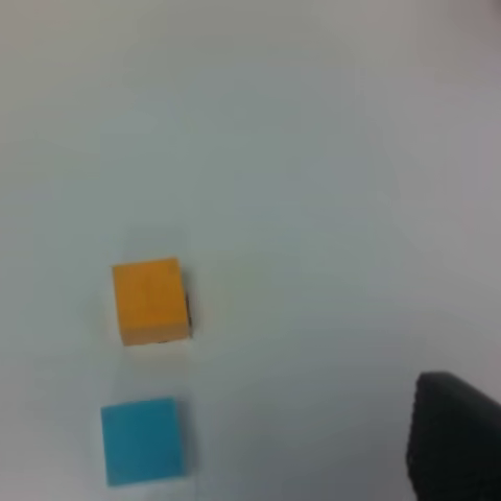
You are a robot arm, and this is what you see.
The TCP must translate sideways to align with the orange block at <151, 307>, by one centimetre left.
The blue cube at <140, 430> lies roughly twenty-two centimetres from the fingertips.
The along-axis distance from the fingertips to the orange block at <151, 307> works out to twenty-two centimetres.
